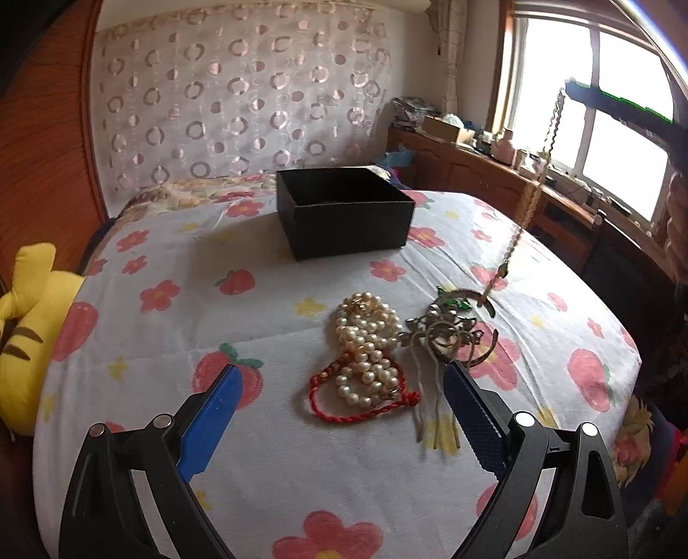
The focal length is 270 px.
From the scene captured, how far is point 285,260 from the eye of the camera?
0.256 m

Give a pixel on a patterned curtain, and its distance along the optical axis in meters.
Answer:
(241, 94), 1.405 meters

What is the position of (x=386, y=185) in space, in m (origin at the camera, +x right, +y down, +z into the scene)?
(0.053, -0.130, 0.301)

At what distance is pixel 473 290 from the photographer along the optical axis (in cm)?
24.5

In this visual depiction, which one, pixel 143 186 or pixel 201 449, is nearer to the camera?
pixel 201 449

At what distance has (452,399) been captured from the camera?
0.096m

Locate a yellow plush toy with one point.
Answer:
(26,327)

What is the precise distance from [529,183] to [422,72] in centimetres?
159.3

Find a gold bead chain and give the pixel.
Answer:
[533,193]

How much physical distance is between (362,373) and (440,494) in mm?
92

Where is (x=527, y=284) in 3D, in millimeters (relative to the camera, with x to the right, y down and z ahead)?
(228, -11, 270)

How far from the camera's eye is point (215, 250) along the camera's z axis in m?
0.261

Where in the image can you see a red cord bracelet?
(341, 419)

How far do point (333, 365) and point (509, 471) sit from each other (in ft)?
0.421

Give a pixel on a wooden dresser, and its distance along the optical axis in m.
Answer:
(495, 172), 1.230 m

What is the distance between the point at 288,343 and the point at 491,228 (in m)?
0.373

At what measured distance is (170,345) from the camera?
167mm

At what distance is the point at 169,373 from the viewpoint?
149 millimetres

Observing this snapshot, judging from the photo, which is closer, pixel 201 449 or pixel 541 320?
pixel 201 449

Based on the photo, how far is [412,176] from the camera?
1.858 meters

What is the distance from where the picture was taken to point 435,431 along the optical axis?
140 mm

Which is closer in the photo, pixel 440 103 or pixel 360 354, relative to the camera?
pixel 360 354

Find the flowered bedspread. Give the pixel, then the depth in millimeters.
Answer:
[172,266], 236 millimeters
